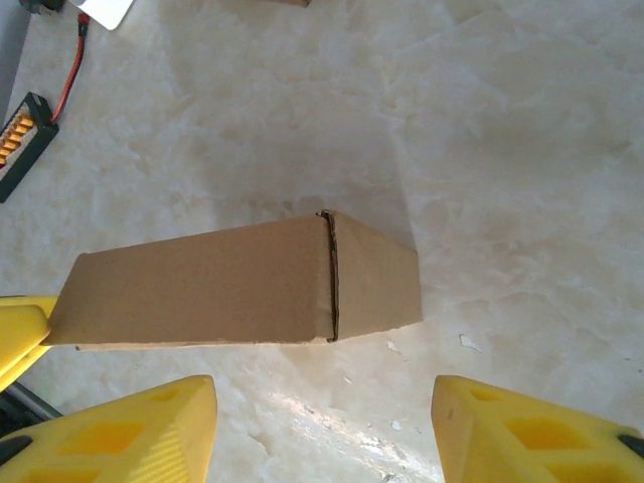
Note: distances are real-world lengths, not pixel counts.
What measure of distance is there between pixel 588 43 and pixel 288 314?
266 millimetres

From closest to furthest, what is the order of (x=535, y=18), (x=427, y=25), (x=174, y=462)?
(x=174, y=462) → (x=535, y=18) → (x=427, y=25)

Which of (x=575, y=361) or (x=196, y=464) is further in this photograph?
(x=575, y=361)

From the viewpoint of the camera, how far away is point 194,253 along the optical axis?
6.75 inches

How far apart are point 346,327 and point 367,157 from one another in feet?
0.627

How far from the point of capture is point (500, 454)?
0.061 metres

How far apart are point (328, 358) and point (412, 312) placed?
8.7 centimetres

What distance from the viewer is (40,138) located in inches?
19.33

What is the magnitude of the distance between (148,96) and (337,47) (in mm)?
225

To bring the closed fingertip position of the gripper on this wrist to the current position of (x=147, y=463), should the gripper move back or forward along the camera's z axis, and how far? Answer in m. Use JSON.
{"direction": "back", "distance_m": 0.034}

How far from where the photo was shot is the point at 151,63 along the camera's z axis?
435 mm

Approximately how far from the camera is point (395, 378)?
0.929 ft

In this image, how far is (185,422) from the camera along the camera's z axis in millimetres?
74

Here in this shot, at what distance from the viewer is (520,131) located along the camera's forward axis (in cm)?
26.6

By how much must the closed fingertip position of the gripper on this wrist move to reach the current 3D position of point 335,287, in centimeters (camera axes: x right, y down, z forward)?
(0.4, -2.0, 5.5)

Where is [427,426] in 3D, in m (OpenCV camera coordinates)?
(0.072, 0.124, 0.270)

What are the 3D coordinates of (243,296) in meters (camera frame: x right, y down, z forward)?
(-0.030, 0.019, 0.152)

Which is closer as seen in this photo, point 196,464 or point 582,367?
point 196,464

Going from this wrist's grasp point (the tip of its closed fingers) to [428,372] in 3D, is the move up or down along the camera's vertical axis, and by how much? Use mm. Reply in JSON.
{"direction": "down", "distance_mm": 53}

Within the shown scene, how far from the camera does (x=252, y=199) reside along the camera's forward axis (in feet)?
1.166

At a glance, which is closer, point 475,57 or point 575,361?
point 575,361

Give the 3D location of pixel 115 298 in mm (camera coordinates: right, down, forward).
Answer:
(-96, 24, 183)

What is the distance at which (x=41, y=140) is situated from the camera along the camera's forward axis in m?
0.493

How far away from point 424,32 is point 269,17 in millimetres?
153

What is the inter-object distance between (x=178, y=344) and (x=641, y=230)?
0.262m

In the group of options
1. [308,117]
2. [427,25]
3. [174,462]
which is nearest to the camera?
[174,462]

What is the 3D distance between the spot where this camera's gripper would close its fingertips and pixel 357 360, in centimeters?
21.1
